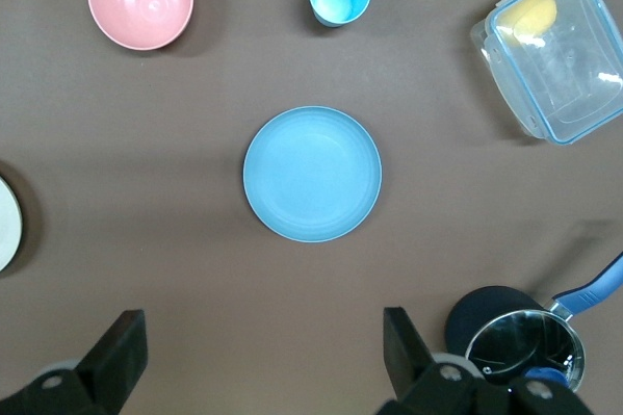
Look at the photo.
[request] How far from the tips of my gripper is the blue plate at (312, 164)? Use mm.
[reply] 439 millimetres
